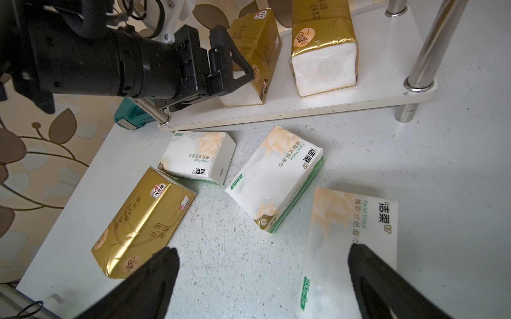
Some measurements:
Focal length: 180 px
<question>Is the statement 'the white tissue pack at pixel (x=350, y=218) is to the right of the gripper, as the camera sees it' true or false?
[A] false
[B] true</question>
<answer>B</answer>
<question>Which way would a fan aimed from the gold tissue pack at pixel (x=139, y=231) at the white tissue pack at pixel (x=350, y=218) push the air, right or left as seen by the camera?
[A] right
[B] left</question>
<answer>A</answer>
